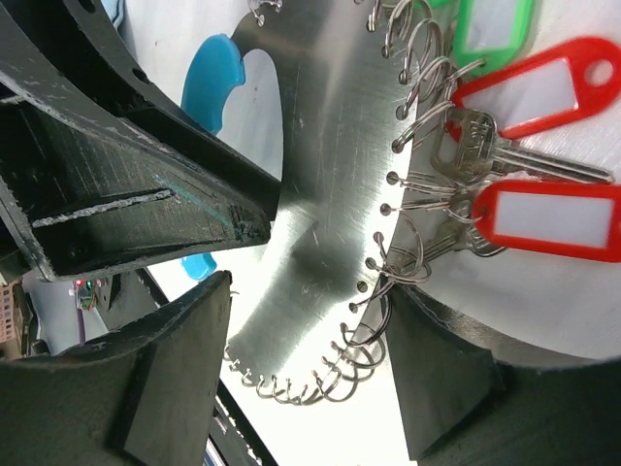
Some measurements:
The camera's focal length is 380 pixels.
In the image, the sideways direction away from the red tag @ [561, 218] for the gripper is left.
Direction to move the gripper sideways, toward the green-tagged key @ [492, 26]: right.
The vertical direction in the picture that takes the red tag @ [561, 218] to the green-tagged key @ [492, 26] is up.
